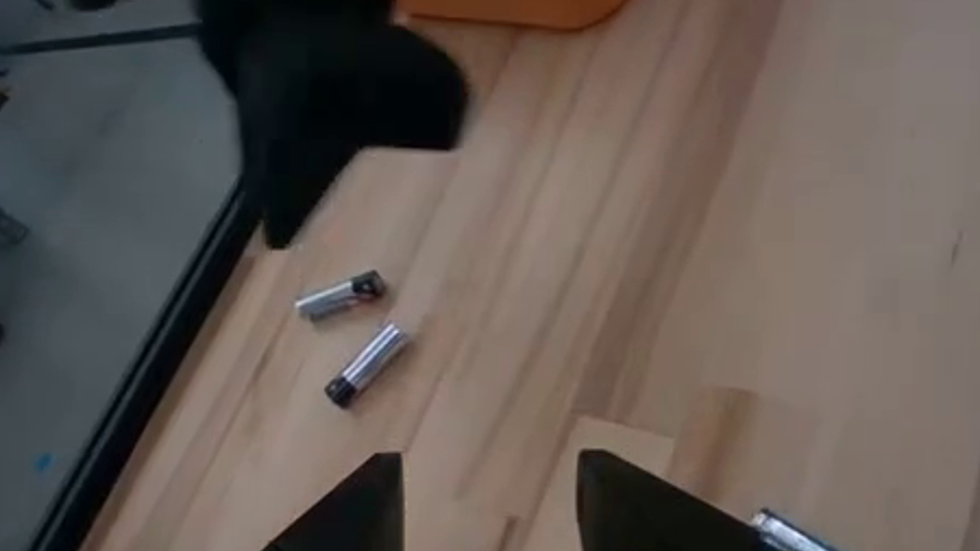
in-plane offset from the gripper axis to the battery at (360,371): Left by 3.9 centimetres, down by 6.7 centimetres
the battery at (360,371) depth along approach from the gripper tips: 23.0 centimetres
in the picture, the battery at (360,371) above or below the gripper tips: Above
